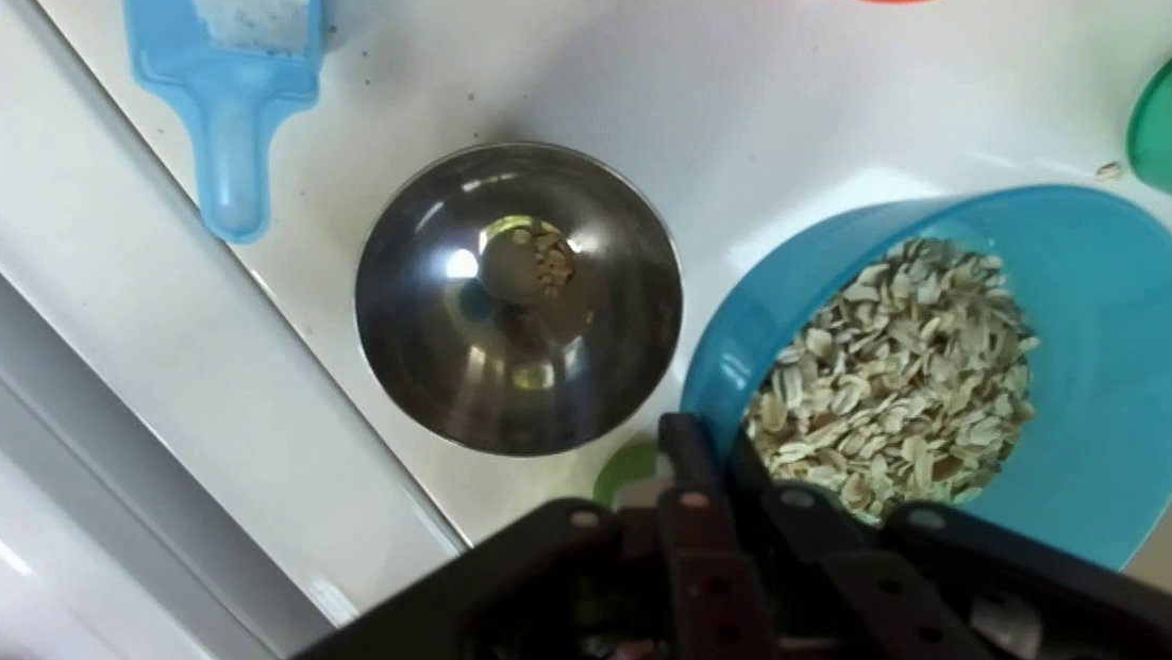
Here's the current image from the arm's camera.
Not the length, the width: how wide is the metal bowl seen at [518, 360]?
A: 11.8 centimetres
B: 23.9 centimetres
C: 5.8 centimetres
A
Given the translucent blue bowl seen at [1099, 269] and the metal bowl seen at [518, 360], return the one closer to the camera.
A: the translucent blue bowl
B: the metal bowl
A
